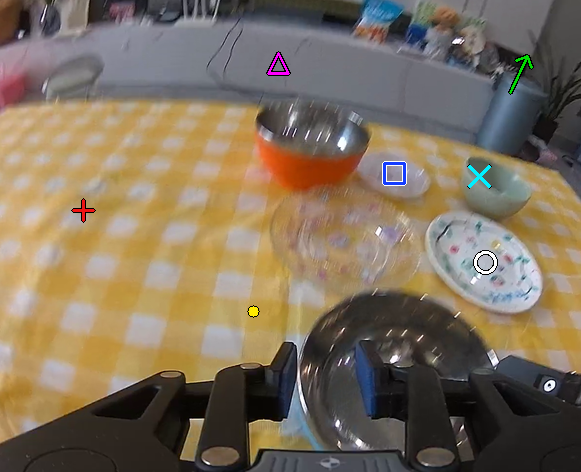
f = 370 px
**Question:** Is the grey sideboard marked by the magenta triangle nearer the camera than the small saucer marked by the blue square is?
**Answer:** No

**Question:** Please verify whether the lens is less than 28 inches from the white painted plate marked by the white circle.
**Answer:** Yes

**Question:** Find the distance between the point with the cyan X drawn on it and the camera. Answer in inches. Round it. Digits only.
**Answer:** 17

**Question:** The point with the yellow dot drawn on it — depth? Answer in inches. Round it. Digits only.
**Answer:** 11

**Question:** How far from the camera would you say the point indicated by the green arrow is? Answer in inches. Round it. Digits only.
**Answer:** 61

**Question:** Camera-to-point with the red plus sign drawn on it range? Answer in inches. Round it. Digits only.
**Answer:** 14

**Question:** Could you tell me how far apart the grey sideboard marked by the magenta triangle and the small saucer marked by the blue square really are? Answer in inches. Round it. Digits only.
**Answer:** 52

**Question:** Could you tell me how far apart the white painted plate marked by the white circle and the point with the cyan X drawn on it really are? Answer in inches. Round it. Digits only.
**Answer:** 6

